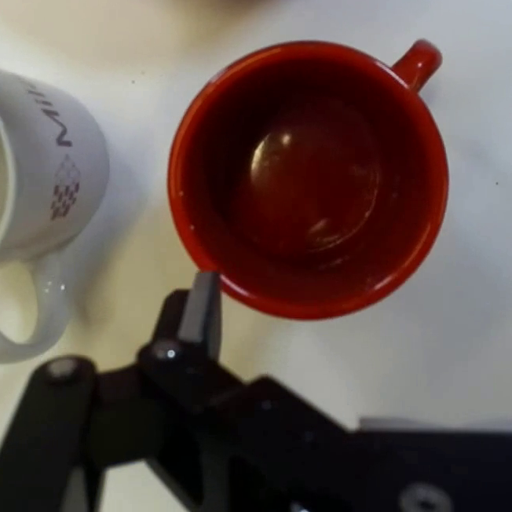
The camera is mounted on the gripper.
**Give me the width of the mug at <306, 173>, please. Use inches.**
3.7 inches

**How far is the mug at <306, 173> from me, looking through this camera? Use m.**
0.266 meters

